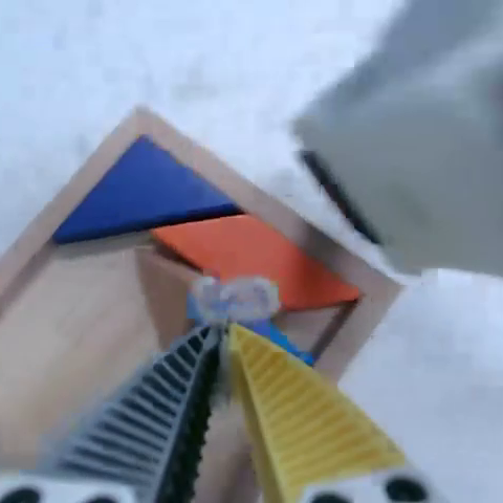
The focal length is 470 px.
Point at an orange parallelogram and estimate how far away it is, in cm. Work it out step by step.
Position in the image: (254, 257)
Edges: (183, 223), (350, 301)
Size in pixels = sqrt((350 - 183)**2 + (301 - 223)**2) = 184 px
Physical size ~ 6.3 cm
Distance = focal length * physical size / size in pixels = 470 * 6.3 / 184 = 16.1 cm
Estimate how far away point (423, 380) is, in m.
0.154
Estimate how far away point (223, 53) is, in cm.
19.5
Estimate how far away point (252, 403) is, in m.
0.099
